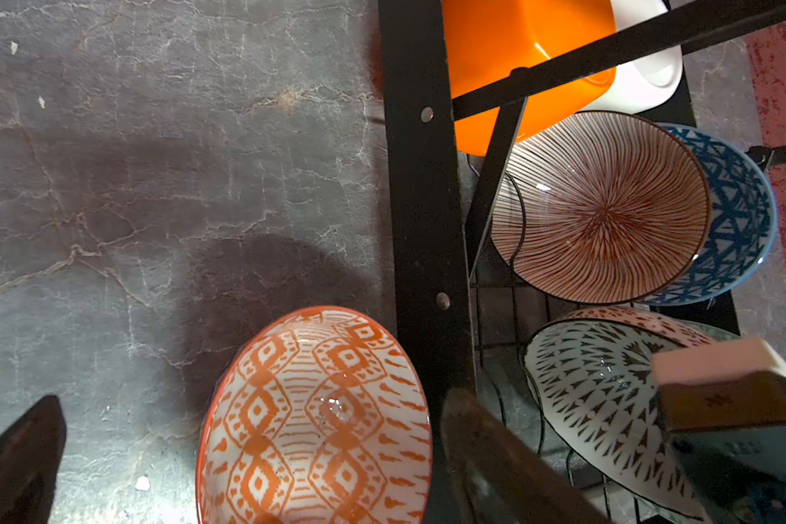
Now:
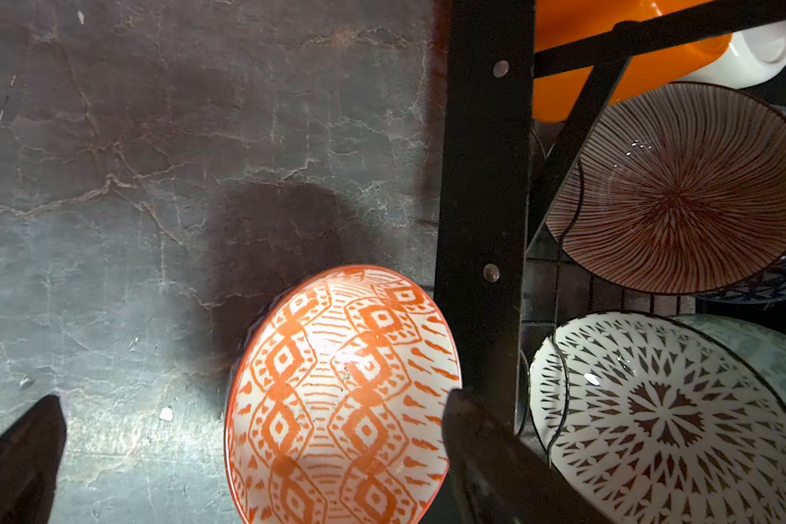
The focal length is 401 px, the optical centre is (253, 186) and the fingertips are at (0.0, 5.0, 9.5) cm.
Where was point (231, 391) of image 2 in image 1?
[203, 450]
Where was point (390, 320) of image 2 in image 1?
[356, 358]
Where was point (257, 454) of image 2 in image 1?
[236, 514]
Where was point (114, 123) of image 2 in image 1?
[77, 196]
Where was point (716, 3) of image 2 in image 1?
[592, 45]
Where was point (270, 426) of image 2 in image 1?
[249, 483]
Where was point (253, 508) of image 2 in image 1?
out of view
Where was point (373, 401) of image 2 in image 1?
[350, 444]
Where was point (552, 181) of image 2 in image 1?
[482, 211]
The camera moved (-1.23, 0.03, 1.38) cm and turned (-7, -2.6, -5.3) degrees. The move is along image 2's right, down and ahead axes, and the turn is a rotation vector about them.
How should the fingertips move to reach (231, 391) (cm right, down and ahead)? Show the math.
Same point in image 1: (203, 450)
Lens distortion: small
Without the rotation = (203, 450) rotated by (7, 2.6, 5.3) degrees = (204, 379)
Parallax in x = 204 - 231 = -27 px
Pixels from centre = 204 - 253 = -49 px
Depth = (focal length × move right - pixels from centre × move ahead) / parallax = (401 × (-1.23) - (-49) × 1.38) / (-27) = (-493.23 - (-67.62)) / (-27) = -425.61 / (-27) = 15.8 cm
Right of the camera ≈ -0.9 cm
Down from the camera ≈ 7.6 cm
From the fingertips = (right, down, depth) - fingertips = (-0.9, 7.6, 15.8) - (0.0, 5.0, 9.5) = (-0.9, 2.6, 6.3) cm
Between the fingers? no
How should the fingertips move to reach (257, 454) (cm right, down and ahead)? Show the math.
Same point in image 1: (236, 514)
Lens distortion: small, but non-square pixels can throw off triangulation
Depth ≈ 18.4 cm
Right of the camera ≈ 0.2 cm
Down from the camera ≈ 11.5 cm
From the fingertips = (right, down, depth) - fingertips = (0.2, 11.5, 18.4) - (0.0, 5.0, 9.5) = (0.2, 6.5, 8.9) cm
Between the fingers? no
